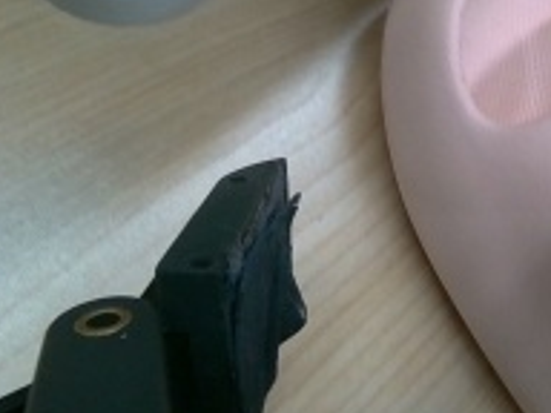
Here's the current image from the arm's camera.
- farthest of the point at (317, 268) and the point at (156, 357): The point at (317, 268).
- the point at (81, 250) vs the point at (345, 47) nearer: The point at (81, 250).
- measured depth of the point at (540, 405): 5.5 in.
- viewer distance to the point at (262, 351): 3.3 in.
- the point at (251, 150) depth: 6.3 in.
